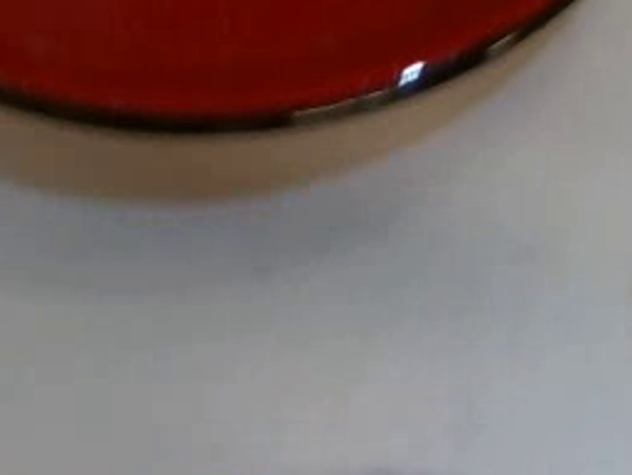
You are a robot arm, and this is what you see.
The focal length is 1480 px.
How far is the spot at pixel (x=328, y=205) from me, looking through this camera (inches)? 13.5 inches
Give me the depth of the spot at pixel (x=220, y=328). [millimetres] 332 millimetres
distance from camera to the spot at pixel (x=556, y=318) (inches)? 13.2 inches
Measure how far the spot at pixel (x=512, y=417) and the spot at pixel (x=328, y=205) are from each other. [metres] 0.064 metres
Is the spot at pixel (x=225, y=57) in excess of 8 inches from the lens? Yes
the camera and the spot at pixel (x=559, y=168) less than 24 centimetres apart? No
